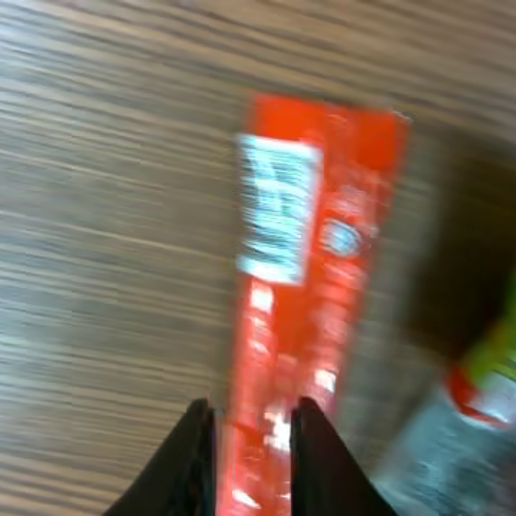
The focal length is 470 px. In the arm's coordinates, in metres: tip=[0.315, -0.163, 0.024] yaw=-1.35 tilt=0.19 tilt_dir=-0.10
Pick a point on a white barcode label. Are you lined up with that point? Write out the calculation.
White barcode label: pixel (277, 208)
Spot straight below the gripper: (247, 370)
Offset right in the image: about 0.007 m
Offset up in the image: about 0.040 m
Image right, in the arm's axes = (cos(yaw), sin(yaw)) = (cos(-1.35), sin(-1.35)) = (0.219, -0.976)
Image up, in the arm's axes = (-sin(yaw), cos(yaw)) = (0.976, 0.219)
Move = offset right * image right + offset up * image up = 0.007 * (0.219, -0.976) + 0.040 * (0.976, 0.219) = (0.041, 0.002) m
New position = tip + move = (0.315, -0.163) + (0.041, 0.002) = (0.356, -0.161) m
Distance to move = sqrt(0.041^2 + 0.002^2) = 0.041 m
Lined up (within 0.02 m)? 0.041 >= 0.02, so no
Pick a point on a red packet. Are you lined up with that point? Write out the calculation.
Red packet: pixel (307, 273)
Spot straight below the gripper: (247, 370)
Offset right in the image: about 0.014 m
Offset up in the image: about 0.026 m
Image right, in the arm's axes = (cos(yaw), sin(yaw)) = (cos(-1.35), sin(-1.35)) = (0.219, -0.976)
Image up, in the arm's axes = (-sin(yaw), cos(yaw)) = (0.976, 0.219)
Move = offset right * image right + offset up * image up = 0.014 * (0.219, -0.976) + 0.026 * (0.976, 0.219) = (0.028, -0.008) m
New position = tip + move = (0.315, -0.163) + (0.028, -0.008) = (0.343, -0.171) m
Distance to move = sqrt(0.028^2 + (-0.008)^2) = 0.029 m
Lined up (within 0.02 m)? 0.029 >= 0.02, so no
